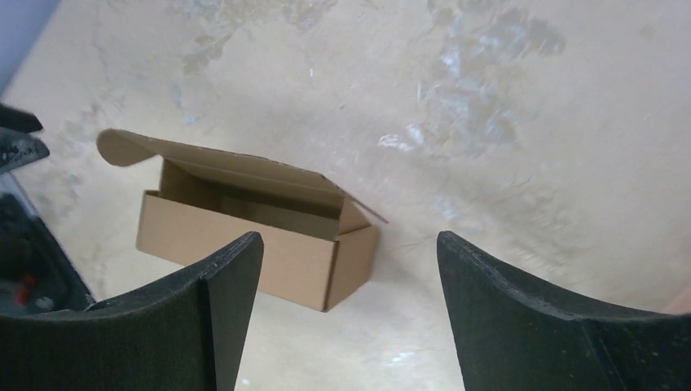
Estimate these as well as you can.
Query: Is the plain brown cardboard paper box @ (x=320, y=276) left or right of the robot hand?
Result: It's left for the plain brown cardboard paper box @ (x=320, y=276).
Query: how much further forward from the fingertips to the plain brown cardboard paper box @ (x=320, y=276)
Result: It's 1.1 in.
